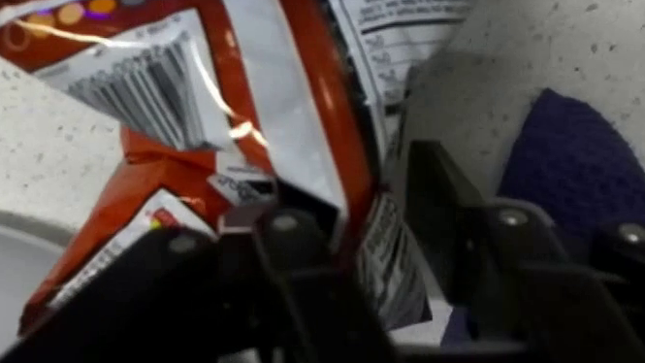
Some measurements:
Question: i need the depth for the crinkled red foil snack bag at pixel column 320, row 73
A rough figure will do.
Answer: ~14 cm

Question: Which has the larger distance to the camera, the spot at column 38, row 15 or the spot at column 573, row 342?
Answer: The spot at column 38, row 15

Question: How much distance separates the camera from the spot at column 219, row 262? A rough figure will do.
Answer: ~13 cm

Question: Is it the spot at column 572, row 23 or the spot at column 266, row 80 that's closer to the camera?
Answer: The spot at column 266, row 80

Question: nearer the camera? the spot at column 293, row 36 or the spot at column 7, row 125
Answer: The spot at column 293, row 36

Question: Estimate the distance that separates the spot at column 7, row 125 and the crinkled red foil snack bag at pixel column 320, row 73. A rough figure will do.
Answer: ~14 cm

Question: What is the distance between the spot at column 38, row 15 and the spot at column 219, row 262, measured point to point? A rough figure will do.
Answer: ~6 cm

